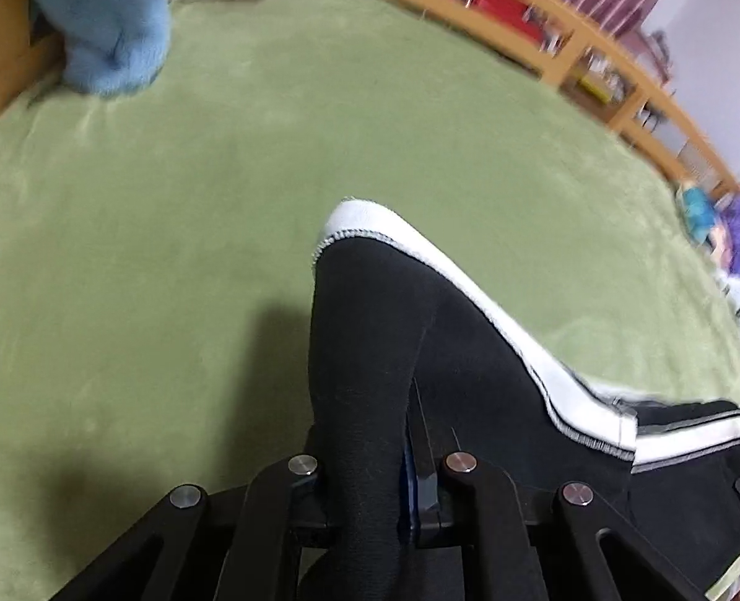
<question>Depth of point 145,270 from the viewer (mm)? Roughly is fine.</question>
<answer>232 millimetres.</answer>
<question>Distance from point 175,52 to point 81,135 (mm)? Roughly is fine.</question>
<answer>203 millimetres.</answer>
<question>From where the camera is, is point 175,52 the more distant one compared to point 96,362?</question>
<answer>Yes.</answer>
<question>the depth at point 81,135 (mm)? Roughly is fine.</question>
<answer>258 millimetres.</answer>
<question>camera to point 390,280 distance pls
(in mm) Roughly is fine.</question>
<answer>141 millimetres.</answer>
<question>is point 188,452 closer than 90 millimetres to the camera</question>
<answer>No.</answer>
